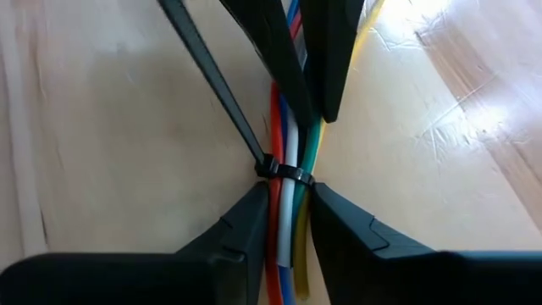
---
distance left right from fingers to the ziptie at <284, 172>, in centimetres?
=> Left by 0.6 centimeters
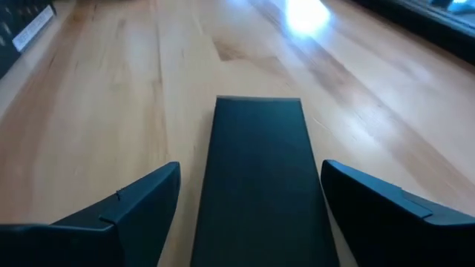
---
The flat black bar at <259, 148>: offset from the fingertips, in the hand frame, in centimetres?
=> Left by 0.0 centimeters, then up by 1.2 centimeters, then forward by 0.3 centimeters
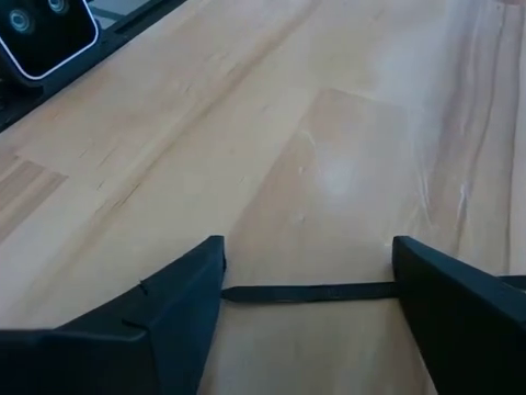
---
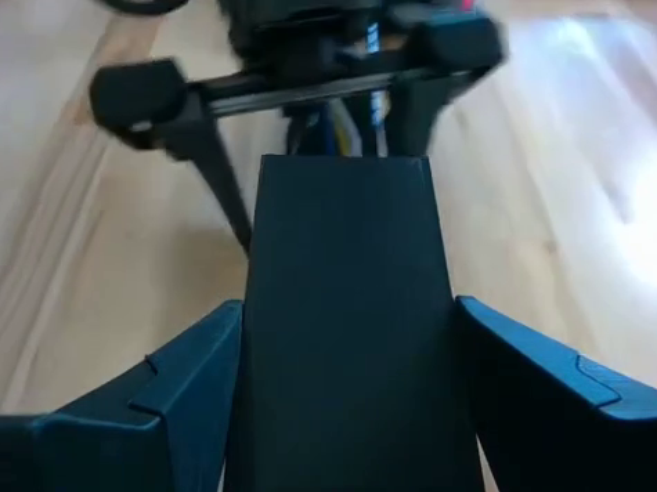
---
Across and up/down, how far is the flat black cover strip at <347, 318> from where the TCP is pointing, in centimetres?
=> Left by 0.5 centimeters, then up by 0.8 centimeters
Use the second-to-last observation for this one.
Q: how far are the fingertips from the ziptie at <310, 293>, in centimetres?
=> 1.3 centimeters
